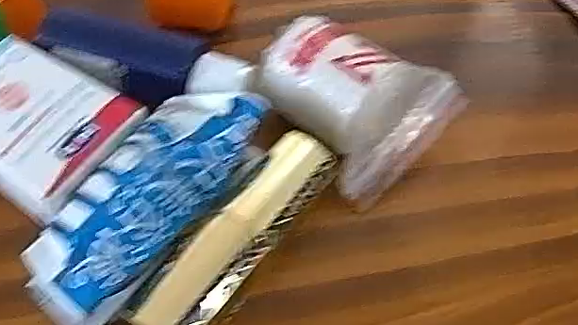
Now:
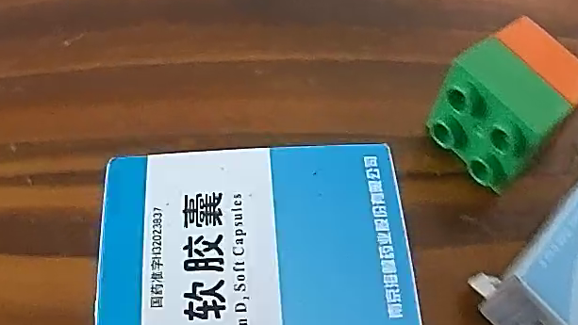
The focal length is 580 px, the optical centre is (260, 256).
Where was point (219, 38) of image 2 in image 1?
out of view
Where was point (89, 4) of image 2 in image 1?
out of view
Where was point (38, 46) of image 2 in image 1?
out of view
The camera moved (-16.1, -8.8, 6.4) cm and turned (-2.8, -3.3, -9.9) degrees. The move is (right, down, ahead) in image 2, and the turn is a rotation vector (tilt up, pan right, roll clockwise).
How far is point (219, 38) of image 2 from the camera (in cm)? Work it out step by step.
Same point in image 1: out of view, so can't triangulate
Estimated depth ≈ 18.3 cm
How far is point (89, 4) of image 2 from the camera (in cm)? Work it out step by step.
Same point in image 1: out of view, so can't triangulate
Estimated depth ≈ 18.9 cm
